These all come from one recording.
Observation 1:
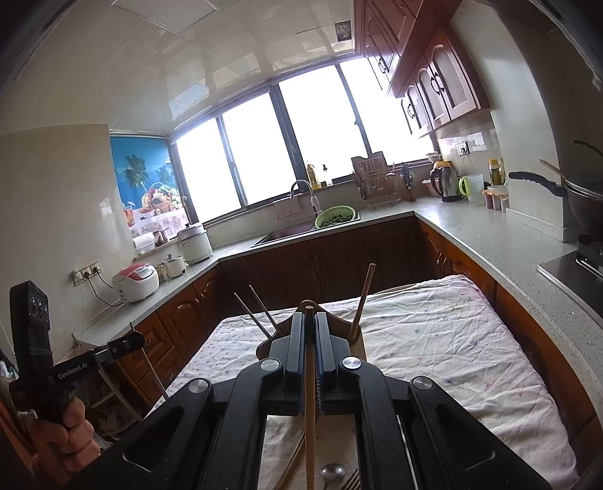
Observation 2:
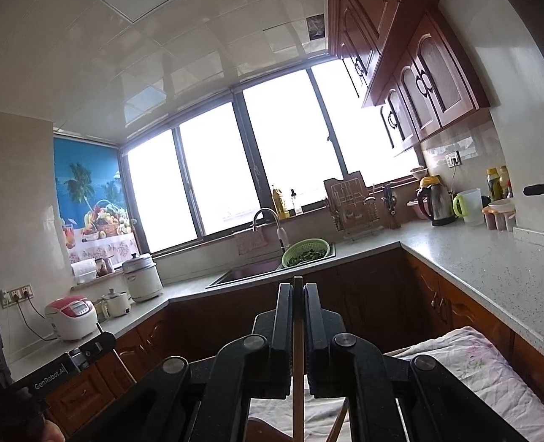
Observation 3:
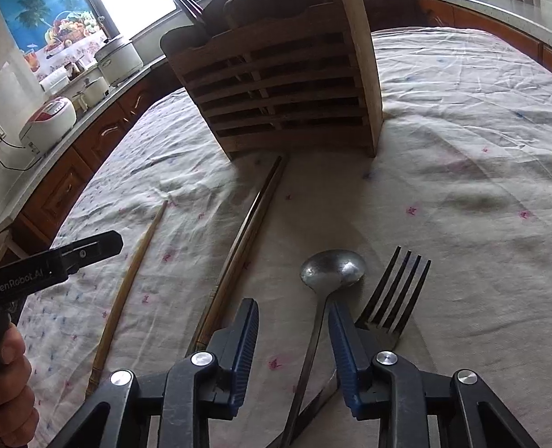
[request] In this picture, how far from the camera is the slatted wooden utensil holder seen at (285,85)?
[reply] About 0.18 m from the camera.
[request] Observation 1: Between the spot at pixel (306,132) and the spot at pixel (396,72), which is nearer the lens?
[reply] The spot at pixel (396,72) is closer.
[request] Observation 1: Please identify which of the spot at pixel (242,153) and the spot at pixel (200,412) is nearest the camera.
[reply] It's the spot at pixel (200,412).
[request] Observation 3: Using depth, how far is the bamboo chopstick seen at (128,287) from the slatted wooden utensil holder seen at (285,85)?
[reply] Close to 0.19 m.
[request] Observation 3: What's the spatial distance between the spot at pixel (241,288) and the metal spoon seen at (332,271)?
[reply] About 0.06 m, straight-line.
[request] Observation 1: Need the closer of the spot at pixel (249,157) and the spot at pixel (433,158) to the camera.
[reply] The nearer one is the spot at pixel (433,158).
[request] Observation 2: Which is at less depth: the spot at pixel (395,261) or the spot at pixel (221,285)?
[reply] The closer one is the spot at pixel (395,261).
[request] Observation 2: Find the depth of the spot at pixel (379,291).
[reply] Around 1.23 m.
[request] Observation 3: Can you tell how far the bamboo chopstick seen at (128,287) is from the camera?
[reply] Somewhere near 0.20 m.
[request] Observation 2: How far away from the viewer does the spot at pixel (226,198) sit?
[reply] 2.22 m or so.
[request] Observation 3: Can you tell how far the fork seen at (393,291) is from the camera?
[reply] I'd say 0.12 m.
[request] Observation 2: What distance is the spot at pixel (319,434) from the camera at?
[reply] Maybe 0.32 m.
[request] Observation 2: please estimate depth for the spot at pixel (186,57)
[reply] Somewhere near 1.46 m.
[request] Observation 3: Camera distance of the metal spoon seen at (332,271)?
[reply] About 0.14 m from the camera.
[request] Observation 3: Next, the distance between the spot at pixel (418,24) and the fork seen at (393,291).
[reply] They're about 1.34 m apart.
